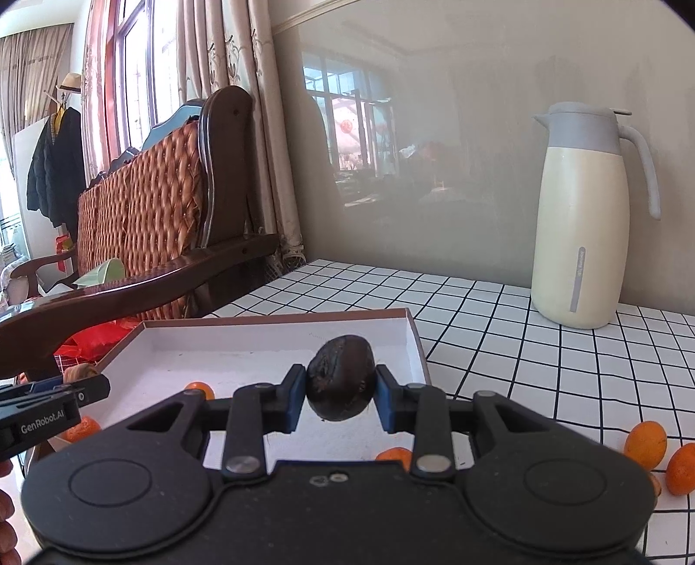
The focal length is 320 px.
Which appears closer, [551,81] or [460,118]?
[551,81]

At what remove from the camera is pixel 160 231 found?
2.157ft

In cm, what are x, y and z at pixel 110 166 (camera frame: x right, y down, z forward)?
(-101.0, -56.5, 107.3)

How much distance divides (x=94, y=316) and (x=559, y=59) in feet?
2.556

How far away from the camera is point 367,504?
4.7 centimetres

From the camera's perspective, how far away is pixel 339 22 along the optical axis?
1.530 ft

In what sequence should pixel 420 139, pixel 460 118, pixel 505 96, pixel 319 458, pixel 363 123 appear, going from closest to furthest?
pixel 319 458, pixel 505 96, pixel 460 118, pixel 420 139, pixel 363 123

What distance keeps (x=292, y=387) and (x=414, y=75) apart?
21.40 inches

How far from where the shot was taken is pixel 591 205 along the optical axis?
268 millimetres

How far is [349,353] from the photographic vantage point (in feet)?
0.428

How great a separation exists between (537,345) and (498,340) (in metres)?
0.046

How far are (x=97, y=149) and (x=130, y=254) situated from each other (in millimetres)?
1152

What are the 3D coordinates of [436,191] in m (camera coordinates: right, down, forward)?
(0.161, -0.176, 0.512)

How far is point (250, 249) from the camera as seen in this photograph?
1.996 ft

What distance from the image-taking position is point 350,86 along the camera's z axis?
20.43 inches

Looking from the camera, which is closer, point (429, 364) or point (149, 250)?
point (429, 364)

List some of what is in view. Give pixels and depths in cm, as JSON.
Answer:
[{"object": "dark shrivelled fruit", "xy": [341, 377], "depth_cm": 12.3}]

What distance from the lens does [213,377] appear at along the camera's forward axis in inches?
12.61
